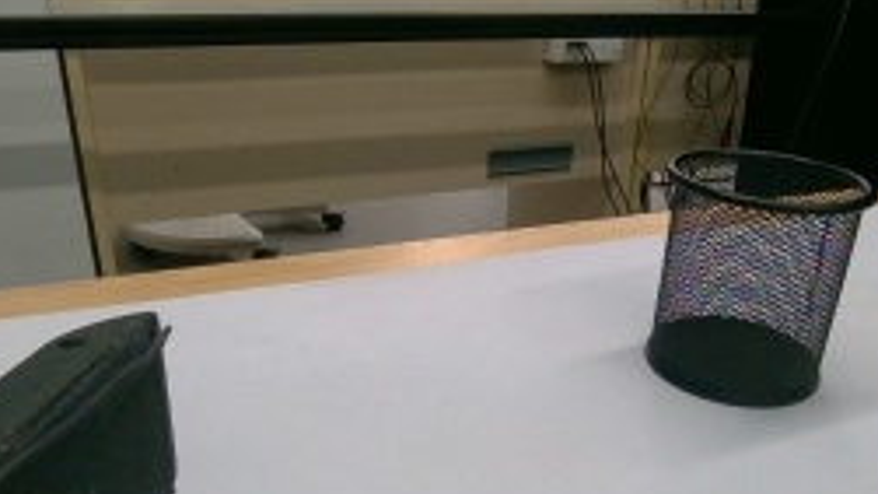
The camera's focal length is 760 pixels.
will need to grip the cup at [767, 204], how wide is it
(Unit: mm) 75 mm.
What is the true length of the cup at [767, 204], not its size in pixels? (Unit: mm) 125 mm.
